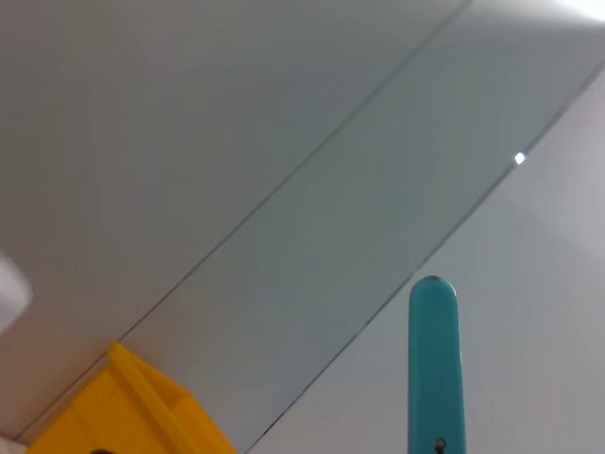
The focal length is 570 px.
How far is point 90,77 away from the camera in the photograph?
37.9cm

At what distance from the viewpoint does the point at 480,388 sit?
2.701ft

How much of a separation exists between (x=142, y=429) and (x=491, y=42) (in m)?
0.582

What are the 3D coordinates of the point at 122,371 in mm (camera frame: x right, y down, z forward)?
(-147, 120, 489)

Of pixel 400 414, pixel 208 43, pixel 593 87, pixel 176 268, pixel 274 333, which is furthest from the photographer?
pixel 593 87

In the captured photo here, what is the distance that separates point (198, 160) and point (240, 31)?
10.8 centimetres

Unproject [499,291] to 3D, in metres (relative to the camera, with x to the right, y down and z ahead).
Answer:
(0.310, 0.096, 0.883)

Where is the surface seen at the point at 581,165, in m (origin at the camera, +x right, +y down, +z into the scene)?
(0.466, -0.103, 0.948)

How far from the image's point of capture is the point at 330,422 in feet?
2.800

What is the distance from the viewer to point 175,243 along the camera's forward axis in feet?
1.694

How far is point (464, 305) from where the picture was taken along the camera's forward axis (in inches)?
34.87

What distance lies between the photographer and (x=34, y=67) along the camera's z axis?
1.155ft

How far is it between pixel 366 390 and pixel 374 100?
0.455 metres

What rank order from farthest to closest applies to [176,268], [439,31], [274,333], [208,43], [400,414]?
[400,414] → [274,333] → [439,31] → [176,268] → [208,43]

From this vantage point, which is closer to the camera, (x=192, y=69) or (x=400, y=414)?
(x=192, y=69)

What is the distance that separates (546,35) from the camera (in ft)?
2.627

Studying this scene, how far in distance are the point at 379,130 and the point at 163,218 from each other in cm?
27.5

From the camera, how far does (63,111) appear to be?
0.379 metres

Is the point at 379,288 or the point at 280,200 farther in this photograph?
the point at 379,288

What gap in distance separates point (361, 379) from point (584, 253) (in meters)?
0.388

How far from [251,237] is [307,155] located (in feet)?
0.331

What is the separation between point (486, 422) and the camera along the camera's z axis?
2.627ft

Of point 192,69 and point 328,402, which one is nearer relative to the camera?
point 192,69
